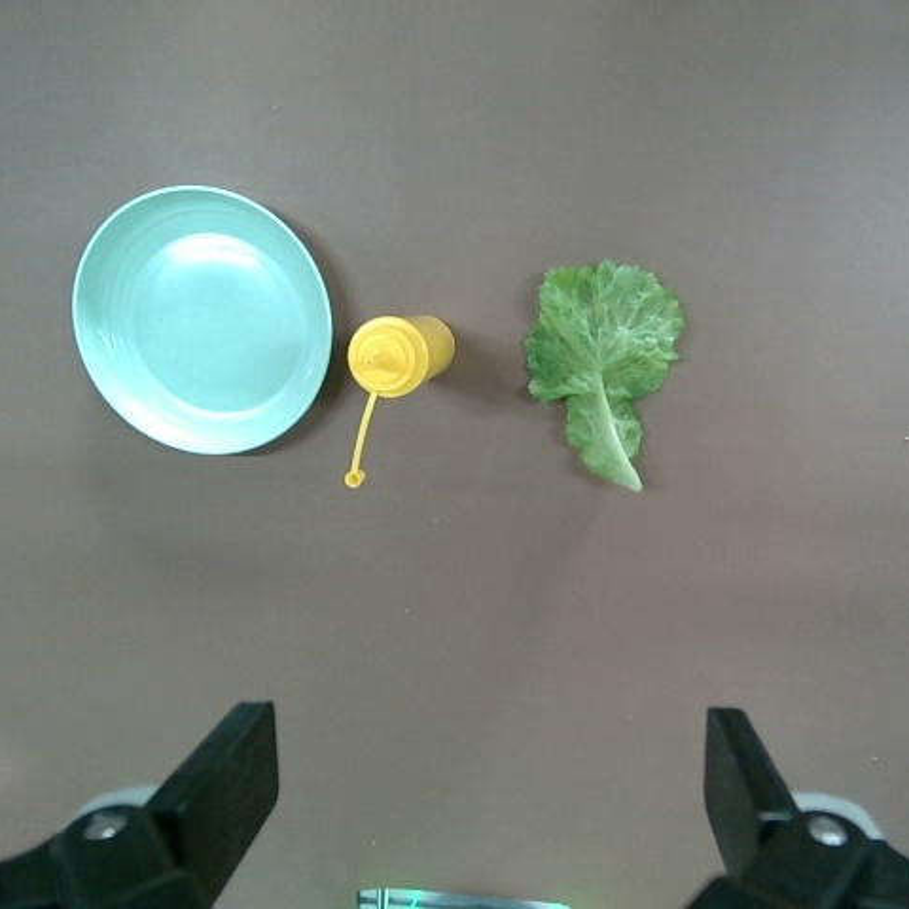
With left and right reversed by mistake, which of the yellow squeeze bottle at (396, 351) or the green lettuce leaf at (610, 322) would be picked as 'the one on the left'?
the green lettuce leaf
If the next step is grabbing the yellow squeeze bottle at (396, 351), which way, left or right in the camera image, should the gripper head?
left
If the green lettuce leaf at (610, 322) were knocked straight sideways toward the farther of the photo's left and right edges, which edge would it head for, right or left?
left
